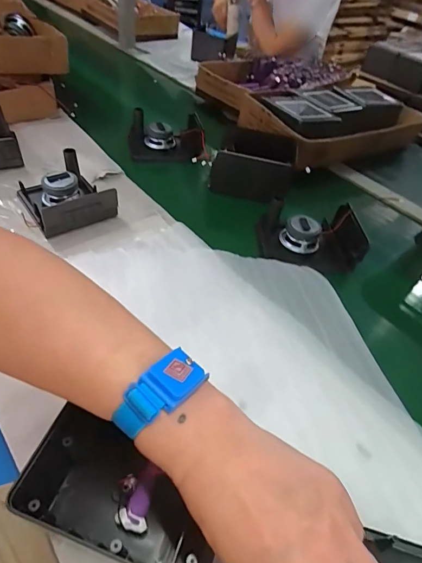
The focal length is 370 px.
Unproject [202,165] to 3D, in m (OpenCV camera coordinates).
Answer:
(-0.017, -0.211, 0.687)

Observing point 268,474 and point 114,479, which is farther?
point 114,479

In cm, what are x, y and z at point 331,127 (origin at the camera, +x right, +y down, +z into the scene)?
(24.1, -30.6, 76.2)

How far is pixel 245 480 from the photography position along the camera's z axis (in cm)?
20.3

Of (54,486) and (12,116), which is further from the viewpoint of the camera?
(12,116)

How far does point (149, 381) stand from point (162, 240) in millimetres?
364

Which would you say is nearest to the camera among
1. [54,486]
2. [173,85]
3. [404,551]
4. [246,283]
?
[404,551]

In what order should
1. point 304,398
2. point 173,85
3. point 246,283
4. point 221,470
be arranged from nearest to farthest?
point 221,470 → point 304,398 → point 246,283 → point 173,85

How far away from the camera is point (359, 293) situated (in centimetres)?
55.9

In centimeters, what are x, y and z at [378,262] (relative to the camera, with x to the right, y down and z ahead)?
(26.3, -2.9, 59.3)

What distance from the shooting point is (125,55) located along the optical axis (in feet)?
3.860

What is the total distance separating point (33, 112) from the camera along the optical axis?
2.606 ft

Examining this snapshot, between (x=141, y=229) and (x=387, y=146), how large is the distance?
62.9cm

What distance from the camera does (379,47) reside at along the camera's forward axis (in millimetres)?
1160

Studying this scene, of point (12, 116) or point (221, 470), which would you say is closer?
point (221, 470)

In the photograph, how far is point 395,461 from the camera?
37.3 centimetres

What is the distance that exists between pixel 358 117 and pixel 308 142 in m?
0.180

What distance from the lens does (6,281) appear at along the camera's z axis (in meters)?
0.234

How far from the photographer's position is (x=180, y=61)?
1.176 m

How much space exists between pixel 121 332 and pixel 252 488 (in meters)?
0.119

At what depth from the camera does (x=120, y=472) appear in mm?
332

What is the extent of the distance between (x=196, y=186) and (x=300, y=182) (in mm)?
194

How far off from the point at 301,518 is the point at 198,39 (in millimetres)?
1333
